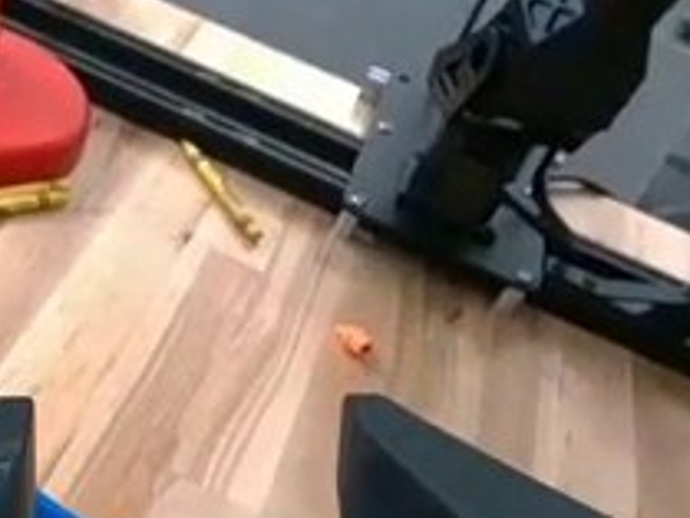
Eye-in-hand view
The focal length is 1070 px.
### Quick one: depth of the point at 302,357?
56.7 centimetres or so.

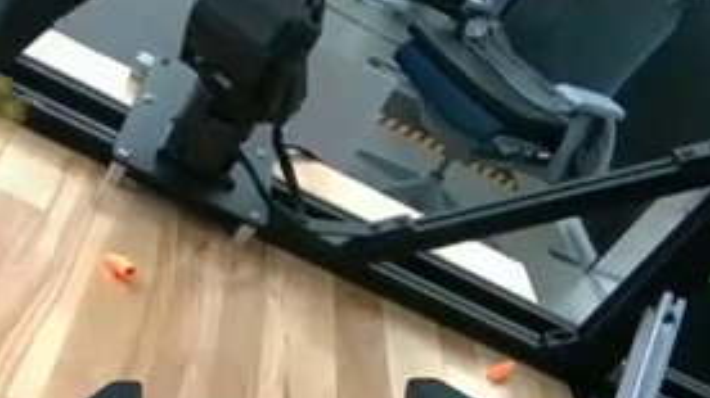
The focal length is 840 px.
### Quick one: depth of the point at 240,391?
49.0 centimetres or so.

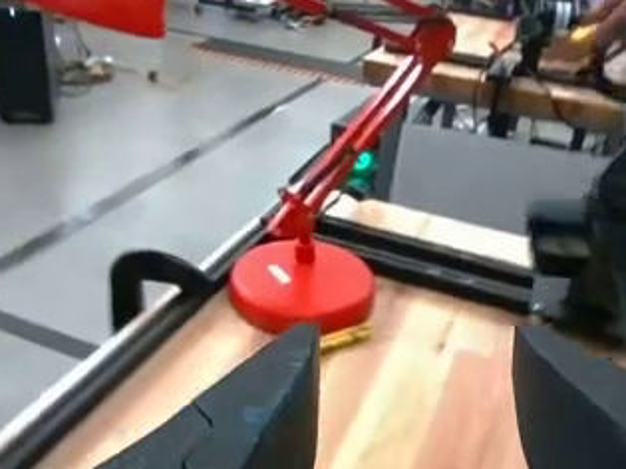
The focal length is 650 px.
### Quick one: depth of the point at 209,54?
506.8 centimetres or so.

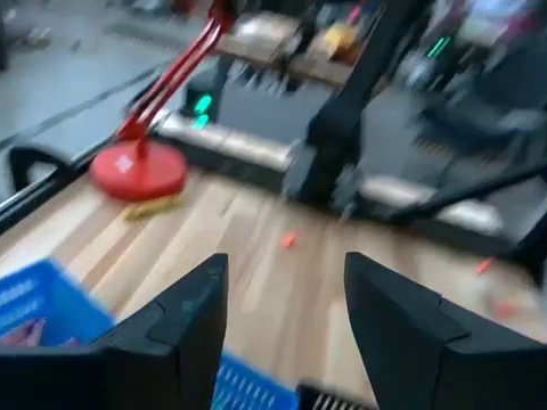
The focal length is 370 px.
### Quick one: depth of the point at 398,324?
7.6 centimetres or so.

